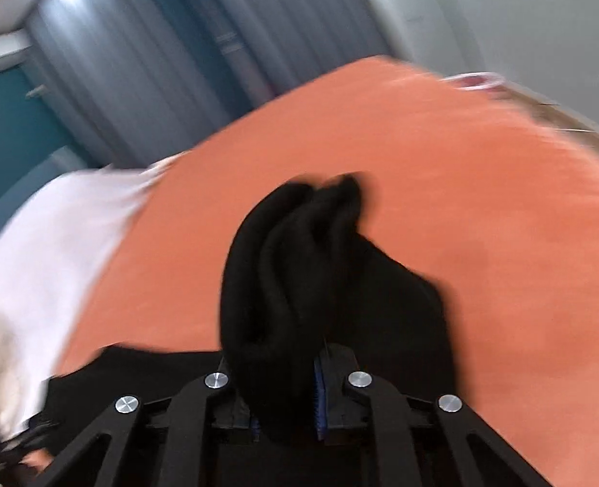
What's the camera depth reading for pixel x=71, y=132?
A) 5 ft
B) 8 ft
Answer: A
Estimate, in the real 3D scene, the distance from pixel x=331, y=54 to pixel x=292, y=121.
A) 6 ft
B) 3 ft
Answer: B
From the camera's point of view, is pixel x=331, y=54 or pixel x=292, y=121 farther away?
A) pixel x=331, y=54
B) pixel x=292, y=121
Answer: A
Give the depth of pixel x=157, y=48 relative to the camera.
A) 7 ft
B) 4 ft
Answer: B
Please tell me the depth of pixel x=442, y=32 as seen from the camera. Round it.
Answer: 5 ft
What depth does the camera see pixel x=340, y=105 at?
A) 5 ft
B) 2 ft
Answer: B
